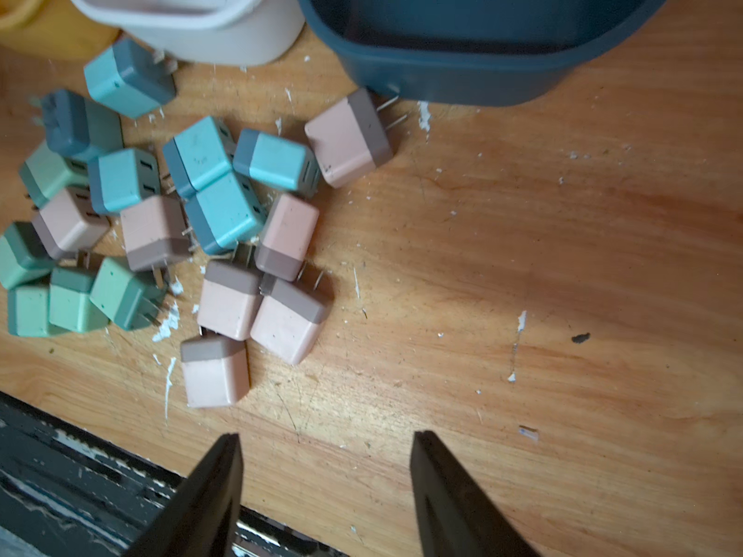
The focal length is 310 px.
- how far r the fingers from the lone pink plug at pixel (x=215, y=370)
In centimeters, please. Number only.
= 15.0
